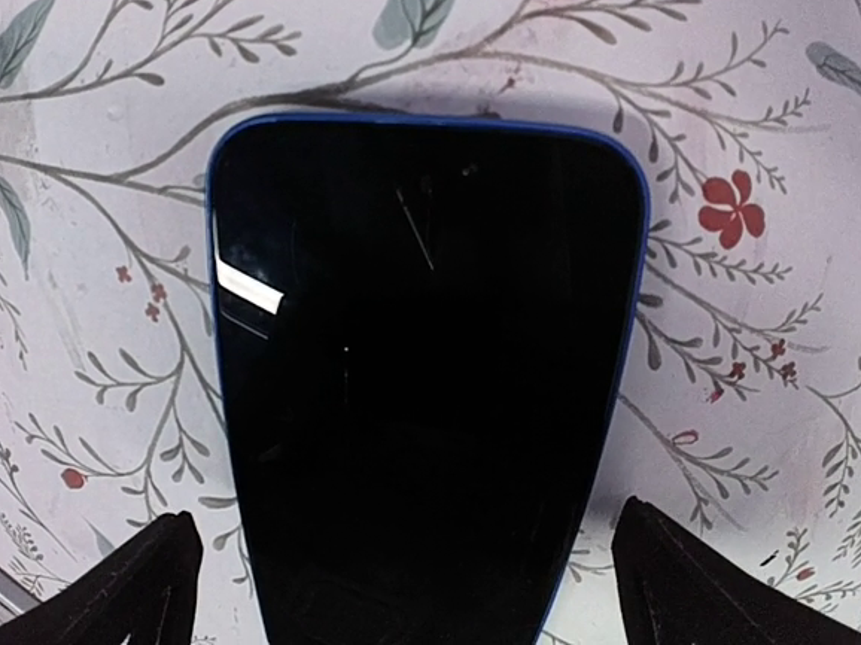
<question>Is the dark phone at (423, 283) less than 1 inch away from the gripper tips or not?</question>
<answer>No</answer>
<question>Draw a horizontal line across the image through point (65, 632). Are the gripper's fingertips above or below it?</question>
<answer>Above</answer>
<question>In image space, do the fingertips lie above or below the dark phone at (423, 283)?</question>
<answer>Below</answer>
